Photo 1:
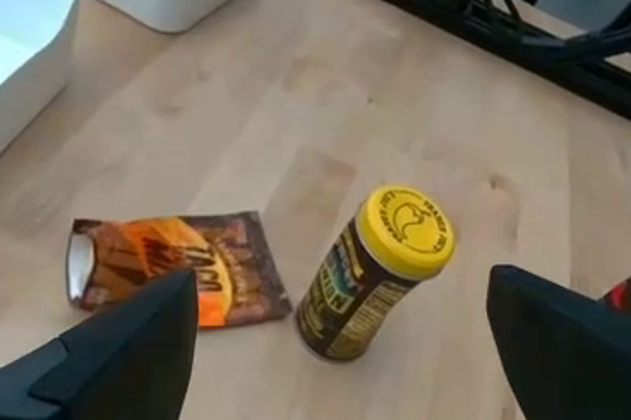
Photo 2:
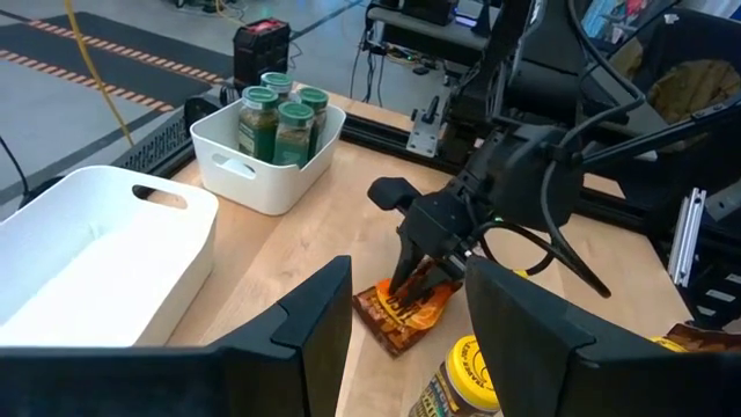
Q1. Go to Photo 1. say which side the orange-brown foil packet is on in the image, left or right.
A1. left

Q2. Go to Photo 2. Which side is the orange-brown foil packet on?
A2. right

